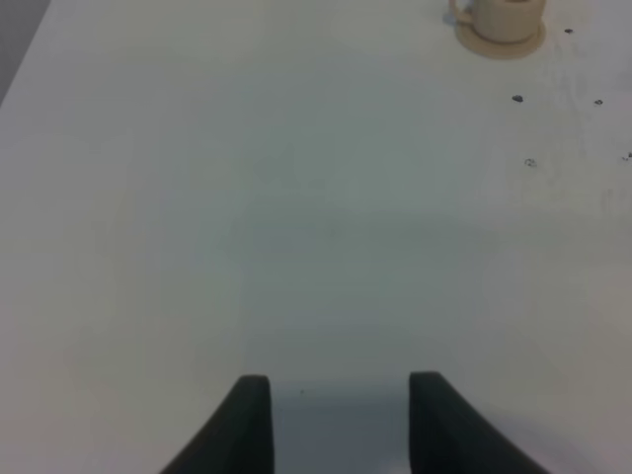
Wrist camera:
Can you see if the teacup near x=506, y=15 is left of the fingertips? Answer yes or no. no
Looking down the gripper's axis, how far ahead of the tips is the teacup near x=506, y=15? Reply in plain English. Only counting the approach direction, the teacup near x=506, y=15 is forward of the fingertip plane by 0.398 m.
